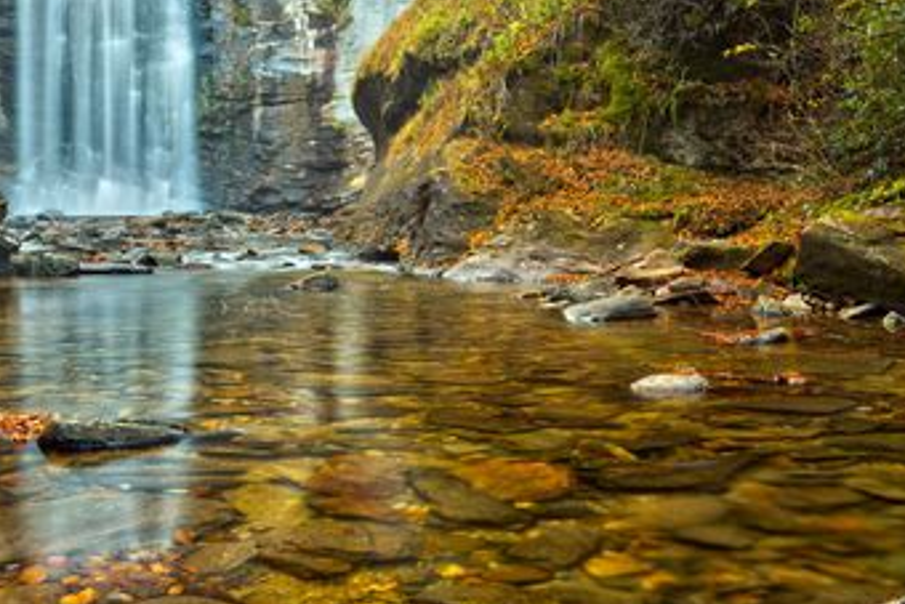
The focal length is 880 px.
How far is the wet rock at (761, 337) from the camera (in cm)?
568.4
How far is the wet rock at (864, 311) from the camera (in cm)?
658.2
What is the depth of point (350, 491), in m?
2.97
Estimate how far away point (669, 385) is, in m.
4.25
